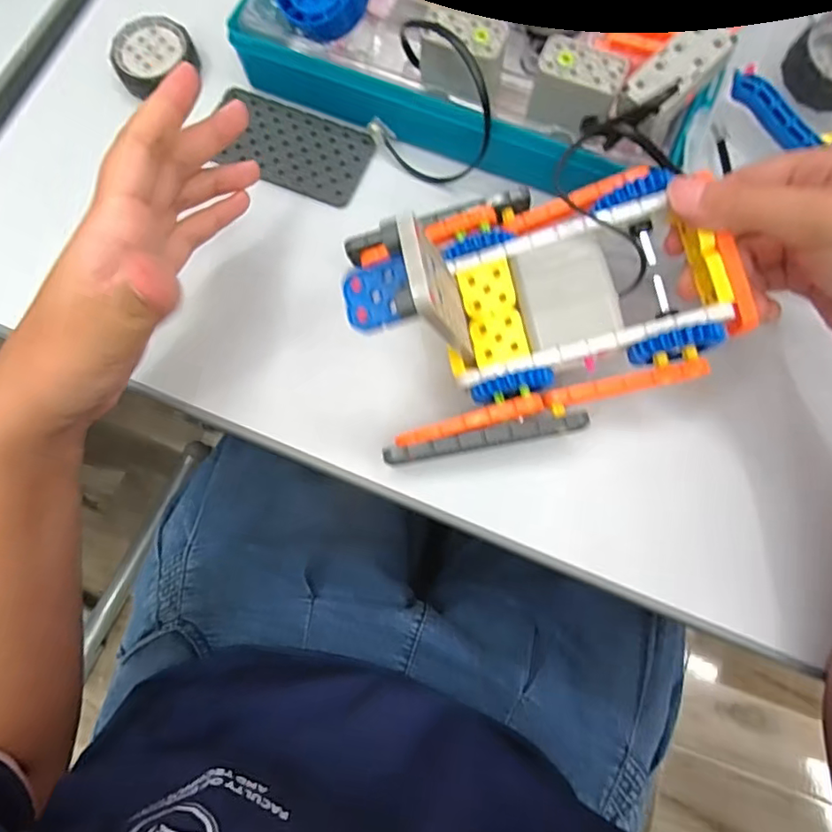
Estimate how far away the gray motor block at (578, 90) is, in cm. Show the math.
Opposite edges: (582, 39), (542, 125)
Real size ≈ 5.0 cm
Size in the image = √((582 - 542)² + (125 - 39)²) = 95 px
Focal length ≈ 550 px
Distance from the camera = focal length · real size / size in the image = 550 · 5.0 / 95 = 28.9 cm
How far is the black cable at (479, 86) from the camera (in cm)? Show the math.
Opposite edges: (430, 21), (430, 184)
Real size ≈ 8.9 cm
Size in the image = 184 - 21 = 163 px
Distance from the camera = focal length · real size / size in the image = 550 · 8.9 / 163 = 30.0 cm
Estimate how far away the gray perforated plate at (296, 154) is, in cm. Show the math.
Opposite edges: (221, 104), (372, 159)
Real size ≈ 9.5 cm
Size in the image = √((372 - 221)² + (159 - 104)²) = 161 px
Distance from the camera = focal length · real size / size in the image = 550 · 9.5 / 161 = 32.5 cm
